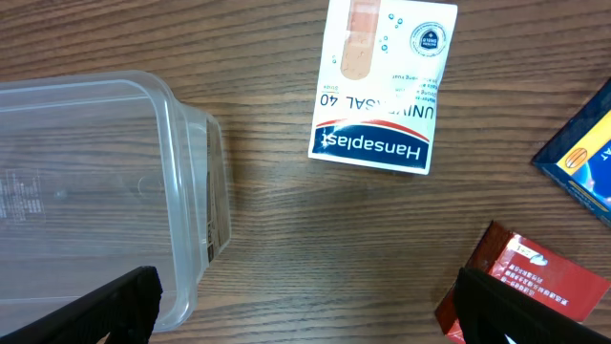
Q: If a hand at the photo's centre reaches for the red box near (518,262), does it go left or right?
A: Right.
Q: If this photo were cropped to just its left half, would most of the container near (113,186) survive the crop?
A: Yes.
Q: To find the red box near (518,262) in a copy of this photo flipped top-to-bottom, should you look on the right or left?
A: Right.
